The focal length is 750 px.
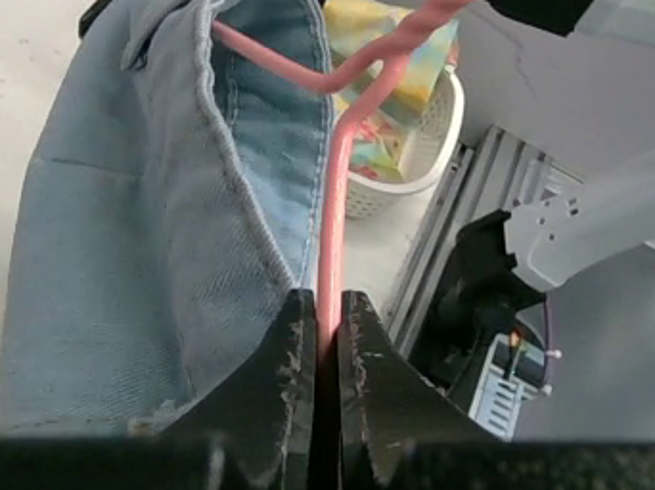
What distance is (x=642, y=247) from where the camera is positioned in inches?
36.06

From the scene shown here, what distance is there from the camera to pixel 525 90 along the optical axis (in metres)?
0.904

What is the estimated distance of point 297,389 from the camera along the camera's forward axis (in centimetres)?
9.2

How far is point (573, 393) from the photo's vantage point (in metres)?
0.764

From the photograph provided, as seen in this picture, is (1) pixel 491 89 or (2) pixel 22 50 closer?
(2) pixel 22 50

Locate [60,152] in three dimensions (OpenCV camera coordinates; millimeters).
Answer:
(-97, -34, 270)

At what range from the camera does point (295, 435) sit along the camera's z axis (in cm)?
7.7

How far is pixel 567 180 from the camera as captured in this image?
0.944 metres

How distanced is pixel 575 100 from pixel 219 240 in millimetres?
790

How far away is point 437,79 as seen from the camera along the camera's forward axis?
850 mm

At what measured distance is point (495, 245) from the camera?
638 mm

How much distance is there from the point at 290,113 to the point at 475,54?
719 millimetres

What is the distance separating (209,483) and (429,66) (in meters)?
0.830

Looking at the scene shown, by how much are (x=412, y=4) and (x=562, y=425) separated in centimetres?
50.1

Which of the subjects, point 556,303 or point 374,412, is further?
point 556,303

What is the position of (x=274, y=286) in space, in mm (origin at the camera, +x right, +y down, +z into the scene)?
(-12, 9, 174)

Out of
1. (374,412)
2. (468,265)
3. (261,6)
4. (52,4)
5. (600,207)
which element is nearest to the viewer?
(374,412)
